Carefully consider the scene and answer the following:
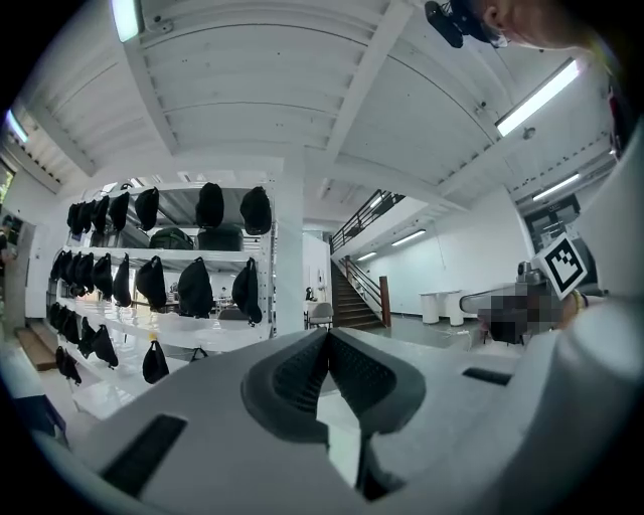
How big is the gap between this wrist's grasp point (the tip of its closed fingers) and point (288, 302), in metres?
1.067

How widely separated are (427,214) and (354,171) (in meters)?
2.570

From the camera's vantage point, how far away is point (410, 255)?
13.337 feet

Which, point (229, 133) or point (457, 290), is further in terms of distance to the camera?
point (457, 290)

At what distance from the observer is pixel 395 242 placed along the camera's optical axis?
4.178 metres

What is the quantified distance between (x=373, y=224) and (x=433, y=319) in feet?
9.254

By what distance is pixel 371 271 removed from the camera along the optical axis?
5.441 m

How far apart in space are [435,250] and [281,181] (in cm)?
385.9

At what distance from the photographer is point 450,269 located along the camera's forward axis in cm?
294.9

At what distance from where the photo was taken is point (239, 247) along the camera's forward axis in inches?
35.57

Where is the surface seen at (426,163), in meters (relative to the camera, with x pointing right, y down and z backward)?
(1.450, -1.304, -1.718)

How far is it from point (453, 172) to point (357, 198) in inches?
121.19

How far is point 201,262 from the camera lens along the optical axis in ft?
1.901

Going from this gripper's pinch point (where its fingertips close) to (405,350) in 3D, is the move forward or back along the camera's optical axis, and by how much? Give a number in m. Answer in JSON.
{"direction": "back", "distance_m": 0.046}

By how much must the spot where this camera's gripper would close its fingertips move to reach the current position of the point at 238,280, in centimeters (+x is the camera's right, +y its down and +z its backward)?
(-37.1, 5.4, -48.8)

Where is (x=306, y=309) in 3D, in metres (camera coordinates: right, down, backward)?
(-0.336, 1.054, -2.849)

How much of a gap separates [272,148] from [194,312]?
65.68 inches

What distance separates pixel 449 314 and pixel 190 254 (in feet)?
14.343

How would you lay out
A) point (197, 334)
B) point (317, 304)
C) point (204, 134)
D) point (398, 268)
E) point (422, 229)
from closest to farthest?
1. point (197, 334)
2. point (204, 134)
3. point (317, 304)
4. point (422, 229)
5. point (398, 268)

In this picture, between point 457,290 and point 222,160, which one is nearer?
point 222,160

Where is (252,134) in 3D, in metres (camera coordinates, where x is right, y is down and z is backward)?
(-0.765, -1.297, -1.281)

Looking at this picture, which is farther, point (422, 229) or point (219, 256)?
point (422, 229)

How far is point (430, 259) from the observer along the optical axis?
3.479 meters

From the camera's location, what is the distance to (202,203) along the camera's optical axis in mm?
592

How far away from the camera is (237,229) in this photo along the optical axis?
0.920m

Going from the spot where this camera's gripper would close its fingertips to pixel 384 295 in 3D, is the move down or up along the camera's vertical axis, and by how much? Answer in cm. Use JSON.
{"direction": "down", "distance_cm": 90.4}

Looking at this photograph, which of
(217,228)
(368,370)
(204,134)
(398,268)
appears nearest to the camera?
(368,370)
